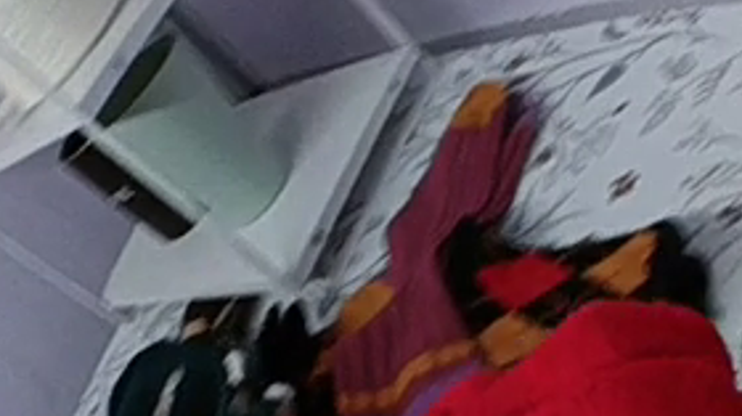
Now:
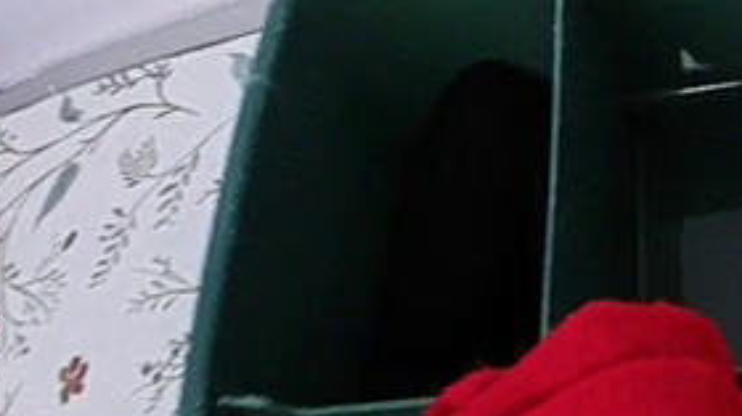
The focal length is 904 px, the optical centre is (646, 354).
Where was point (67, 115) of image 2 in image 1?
[612, 34]
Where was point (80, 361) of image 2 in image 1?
[630, 176]
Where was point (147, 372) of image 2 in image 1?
[688, 182]
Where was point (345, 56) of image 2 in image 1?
out of view
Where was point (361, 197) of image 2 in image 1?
out of view
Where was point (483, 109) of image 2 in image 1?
out of view
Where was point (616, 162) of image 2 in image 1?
out of view
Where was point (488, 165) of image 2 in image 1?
out of view
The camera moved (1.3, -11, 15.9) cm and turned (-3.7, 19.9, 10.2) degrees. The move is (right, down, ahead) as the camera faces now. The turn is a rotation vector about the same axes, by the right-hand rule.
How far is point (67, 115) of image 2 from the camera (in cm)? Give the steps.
Match in image 1: (612, 34)
Lens distortion: too large to triangulate
Estimated depth ~ 33.6 cm
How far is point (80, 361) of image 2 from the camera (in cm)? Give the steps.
Match in image 1: (630, 176)
Lens distortion: too large to triangulate
Estimated depth ~ 27.7 cm
